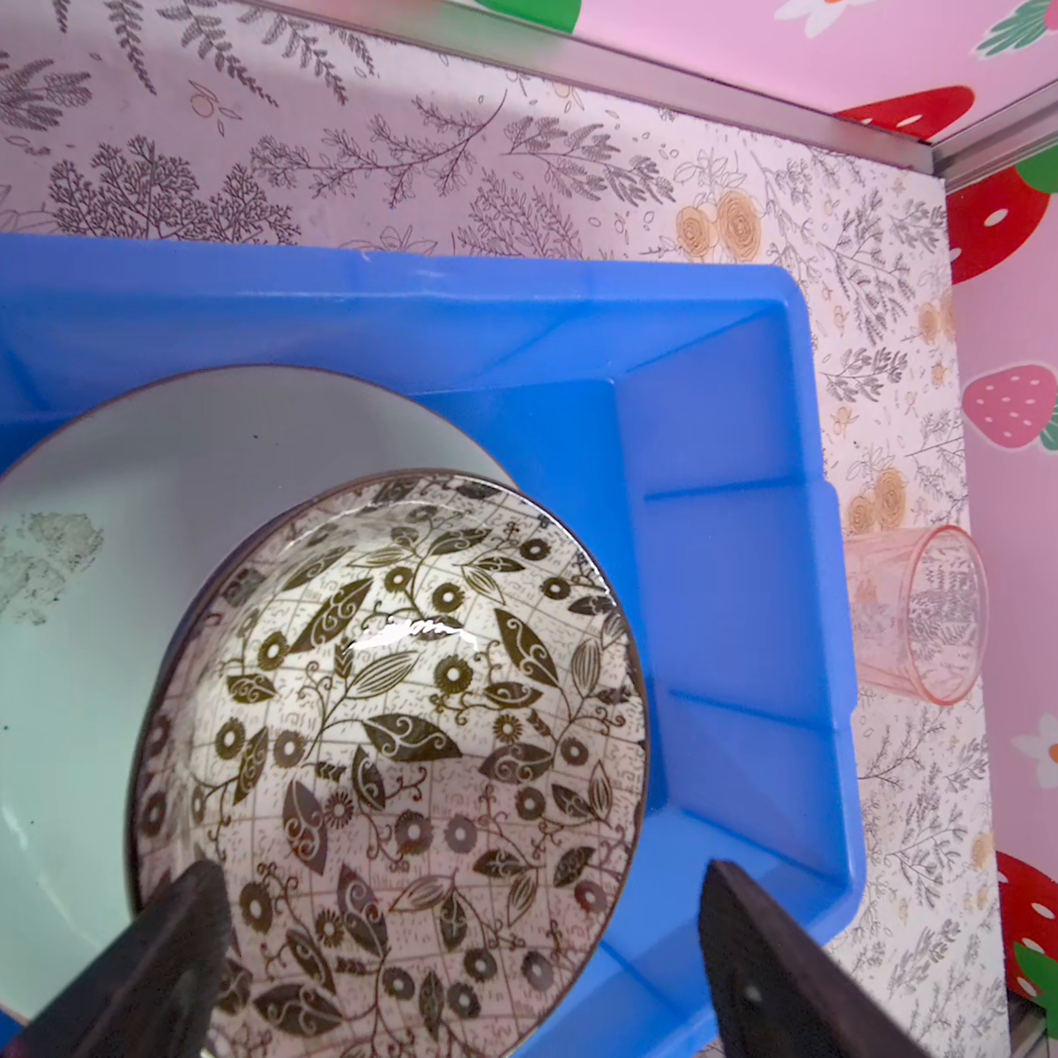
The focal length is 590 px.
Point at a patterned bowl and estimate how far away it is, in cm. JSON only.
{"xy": [406, 733], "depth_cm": 16.1}
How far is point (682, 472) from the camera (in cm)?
27.6
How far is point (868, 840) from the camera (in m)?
0.423
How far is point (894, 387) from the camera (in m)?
0.439
